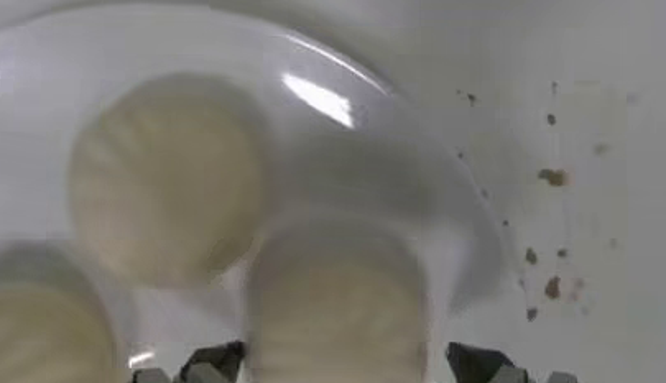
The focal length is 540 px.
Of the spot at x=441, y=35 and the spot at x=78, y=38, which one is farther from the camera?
The spot at x=441, y=35.
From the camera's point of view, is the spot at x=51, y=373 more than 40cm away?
No.
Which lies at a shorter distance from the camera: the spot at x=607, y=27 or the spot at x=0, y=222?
The spot at x=0, y=222.
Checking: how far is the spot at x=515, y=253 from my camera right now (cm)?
26.4cm.
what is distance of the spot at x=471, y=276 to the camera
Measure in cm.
25.4cm.
